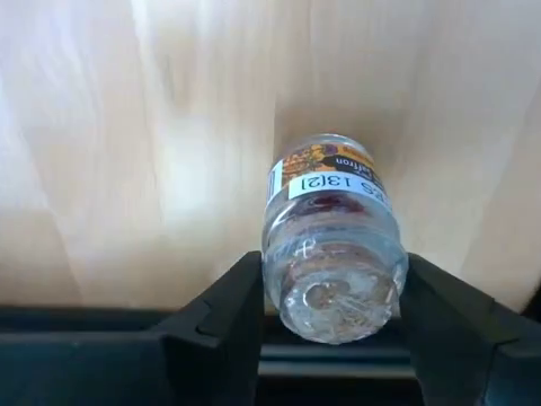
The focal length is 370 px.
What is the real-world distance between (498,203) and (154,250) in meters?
0.153

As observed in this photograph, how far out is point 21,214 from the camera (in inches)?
6.27

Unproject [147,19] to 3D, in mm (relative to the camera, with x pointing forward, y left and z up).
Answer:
(116, 39, 57)

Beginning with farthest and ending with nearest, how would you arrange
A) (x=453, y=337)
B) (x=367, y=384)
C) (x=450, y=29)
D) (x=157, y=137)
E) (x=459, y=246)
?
(x=367, y=384), (x=459, y=246), (x=157, y=137), (x=450, y=29), (x=453, y=337)

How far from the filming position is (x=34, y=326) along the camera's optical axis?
183 mm

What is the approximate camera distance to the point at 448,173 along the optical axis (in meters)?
0.143

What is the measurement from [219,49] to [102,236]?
9.8 centimetres

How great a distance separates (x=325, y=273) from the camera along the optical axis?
0.269 feet

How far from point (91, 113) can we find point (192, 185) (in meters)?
0.044

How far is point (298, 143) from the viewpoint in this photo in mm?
128

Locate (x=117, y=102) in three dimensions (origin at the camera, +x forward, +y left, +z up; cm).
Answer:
(13.1, 5.4, 3.6)

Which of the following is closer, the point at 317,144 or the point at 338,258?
the point at 338,258

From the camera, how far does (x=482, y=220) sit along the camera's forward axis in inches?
6.12

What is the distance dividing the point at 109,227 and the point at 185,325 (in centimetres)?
11.4

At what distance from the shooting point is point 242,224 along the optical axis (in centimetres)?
16.0

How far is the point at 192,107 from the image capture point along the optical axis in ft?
0.432

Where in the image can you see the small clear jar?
[331, 241]

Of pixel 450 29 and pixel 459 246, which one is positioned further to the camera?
pixel 459 246
